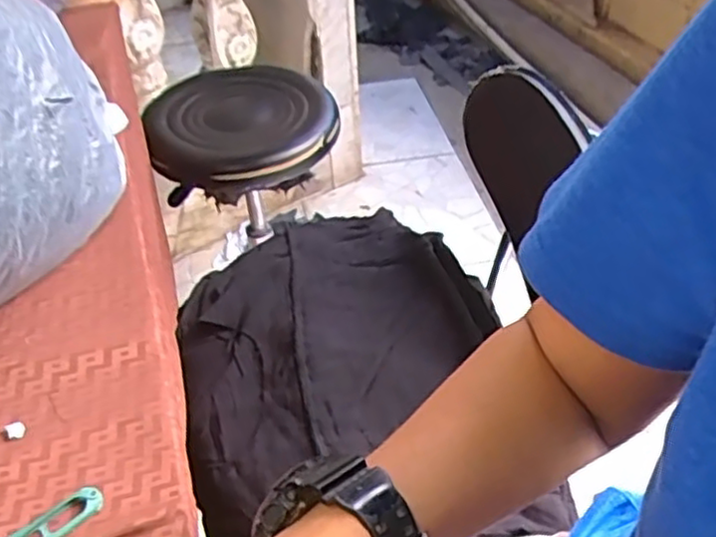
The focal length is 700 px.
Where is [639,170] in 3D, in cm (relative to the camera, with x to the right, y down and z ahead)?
(10.6, -3.6, 27.2)

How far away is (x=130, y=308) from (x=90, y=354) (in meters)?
0.06

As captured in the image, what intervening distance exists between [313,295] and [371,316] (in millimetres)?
68

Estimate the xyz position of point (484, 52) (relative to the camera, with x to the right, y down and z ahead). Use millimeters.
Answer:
(395, -675, 2269)

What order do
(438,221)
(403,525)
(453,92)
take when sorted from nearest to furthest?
(403,525)
(438,221)
(453,92)

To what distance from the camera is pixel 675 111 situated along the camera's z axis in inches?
10.05

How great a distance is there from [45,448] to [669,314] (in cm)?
42.2

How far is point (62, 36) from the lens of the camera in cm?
65.4

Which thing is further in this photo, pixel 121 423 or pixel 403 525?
pixel 121 423

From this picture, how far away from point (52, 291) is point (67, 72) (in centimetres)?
19.5

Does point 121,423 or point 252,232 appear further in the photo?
point 252,232

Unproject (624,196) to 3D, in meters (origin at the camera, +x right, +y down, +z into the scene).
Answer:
(0.104, -0.027, 0.279)

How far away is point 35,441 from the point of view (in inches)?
19.54

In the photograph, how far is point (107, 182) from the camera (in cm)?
67.2

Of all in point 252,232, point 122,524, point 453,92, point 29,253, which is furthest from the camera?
point 453,92

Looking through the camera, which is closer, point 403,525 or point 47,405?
point 403,525

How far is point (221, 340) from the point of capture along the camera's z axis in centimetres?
72.8

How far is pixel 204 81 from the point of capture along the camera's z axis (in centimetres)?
121.6

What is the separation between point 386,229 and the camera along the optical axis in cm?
84.8

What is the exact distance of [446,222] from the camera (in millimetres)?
1665

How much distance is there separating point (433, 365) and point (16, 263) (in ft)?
1.23

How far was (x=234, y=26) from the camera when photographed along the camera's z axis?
153.9 centimetres

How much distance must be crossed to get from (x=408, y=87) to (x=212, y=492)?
168.1cm
